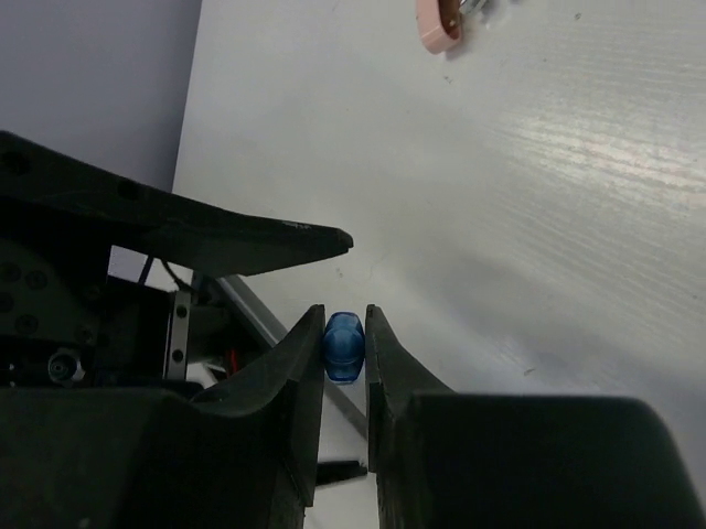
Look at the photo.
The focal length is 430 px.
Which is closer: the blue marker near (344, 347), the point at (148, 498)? the point at (148, 498)
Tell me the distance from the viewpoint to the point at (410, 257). 11.3in
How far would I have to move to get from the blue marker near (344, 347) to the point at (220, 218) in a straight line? 2.7in
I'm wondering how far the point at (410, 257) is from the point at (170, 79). 19.5in
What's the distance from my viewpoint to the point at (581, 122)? 8.1in
